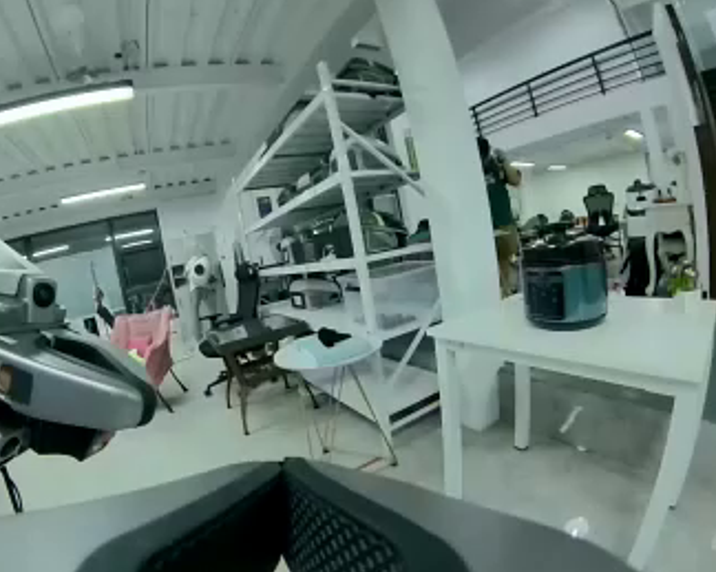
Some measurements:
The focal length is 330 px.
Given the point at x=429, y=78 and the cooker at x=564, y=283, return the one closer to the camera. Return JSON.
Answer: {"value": "cooker at x=564, y=283"}
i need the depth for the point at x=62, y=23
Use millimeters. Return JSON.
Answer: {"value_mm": 1271}
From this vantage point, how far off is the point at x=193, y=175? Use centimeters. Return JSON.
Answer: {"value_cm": 502.4}
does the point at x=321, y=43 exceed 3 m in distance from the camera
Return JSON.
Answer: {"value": false}
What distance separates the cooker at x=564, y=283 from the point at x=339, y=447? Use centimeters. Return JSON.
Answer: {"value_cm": 146.6}
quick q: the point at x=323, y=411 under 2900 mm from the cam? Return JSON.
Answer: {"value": true}
